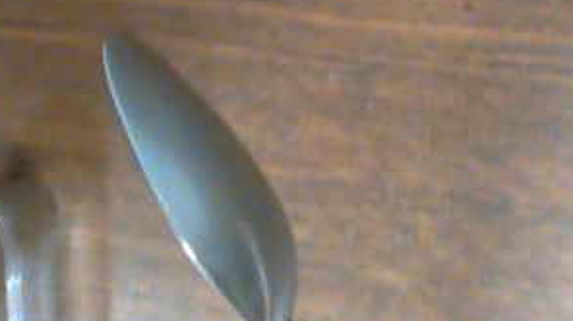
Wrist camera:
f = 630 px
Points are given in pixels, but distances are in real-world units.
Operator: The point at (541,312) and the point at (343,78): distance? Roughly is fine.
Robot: 0.06 metres.
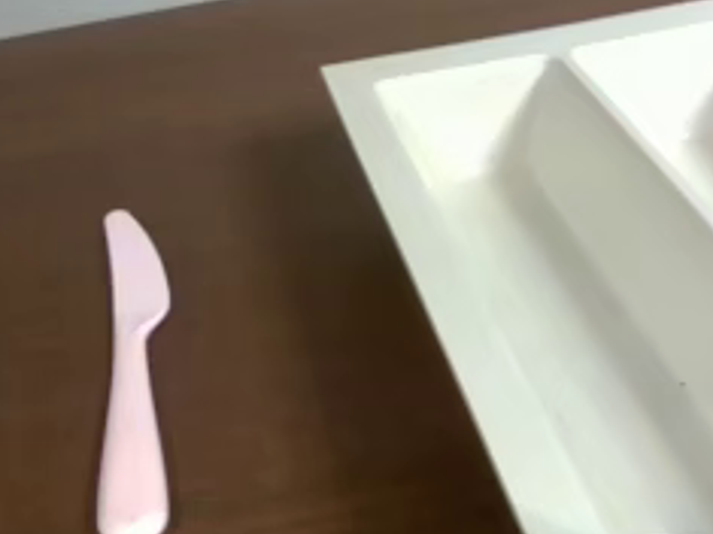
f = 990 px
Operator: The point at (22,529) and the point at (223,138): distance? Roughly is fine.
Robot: 0.23 metres.
